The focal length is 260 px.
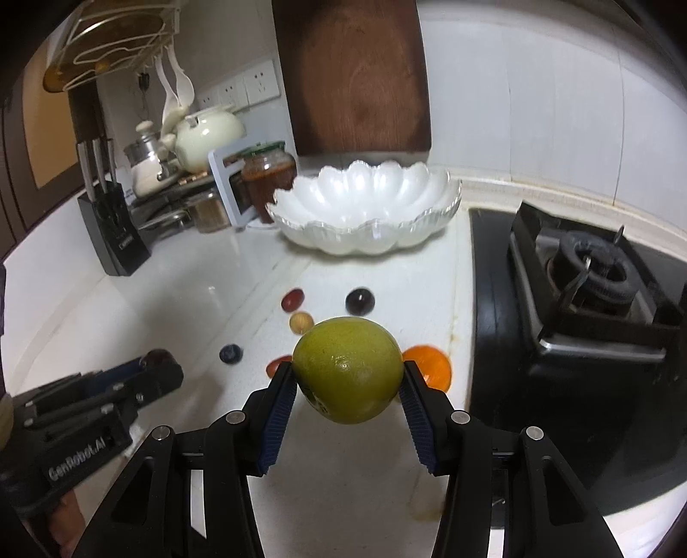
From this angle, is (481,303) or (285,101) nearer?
(481,303)

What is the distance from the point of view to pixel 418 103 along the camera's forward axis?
343 millimetres

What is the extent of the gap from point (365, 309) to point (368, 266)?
8.6 cm

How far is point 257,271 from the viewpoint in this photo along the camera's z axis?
356 mm

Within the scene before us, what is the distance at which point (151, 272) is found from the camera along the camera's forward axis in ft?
1.42

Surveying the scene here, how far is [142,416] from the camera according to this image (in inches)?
7.51

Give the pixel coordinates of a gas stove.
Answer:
(592,274)

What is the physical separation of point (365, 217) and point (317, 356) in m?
0.35

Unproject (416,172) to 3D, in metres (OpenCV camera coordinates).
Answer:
(0.123, -0.219, 0.427)

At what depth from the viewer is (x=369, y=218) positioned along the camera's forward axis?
1.336ft

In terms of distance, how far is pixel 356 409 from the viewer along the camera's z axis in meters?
0.09

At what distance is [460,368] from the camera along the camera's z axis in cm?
19.7

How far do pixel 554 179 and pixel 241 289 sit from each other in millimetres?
570

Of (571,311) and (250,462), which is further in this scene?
(571,311)

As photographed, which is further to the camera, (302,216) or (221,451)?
(302,216)

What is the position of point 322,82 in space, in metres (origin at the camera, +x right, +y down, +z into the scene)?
(-0.045, -0.387, 0.367)

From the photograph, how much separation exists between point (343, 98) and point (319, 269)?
0.32m

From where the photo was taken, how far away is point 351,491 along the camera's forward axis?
13.8 centimetres

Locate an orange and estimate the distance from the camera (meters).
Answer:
(429, 368), 0.166 meters

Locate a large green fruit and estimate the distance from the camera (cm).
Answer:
[349,368], 9.4 cm
